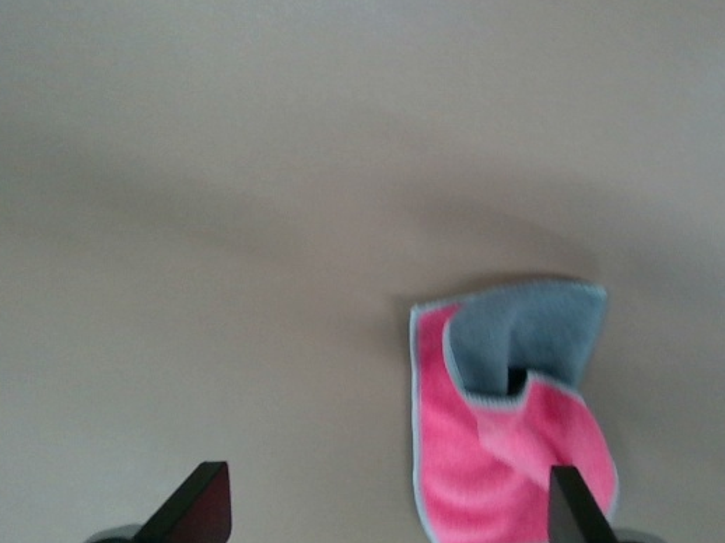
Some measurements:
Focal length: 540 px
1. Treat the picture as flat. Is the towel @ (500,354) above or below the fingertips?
In the picture, the towel @ (500,354) is above the fingertips.
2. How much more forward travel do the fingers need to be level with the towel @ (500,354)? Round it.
Something like 0.16 m.
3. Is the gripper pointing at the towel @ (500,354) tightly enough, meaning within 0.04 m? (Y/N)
N
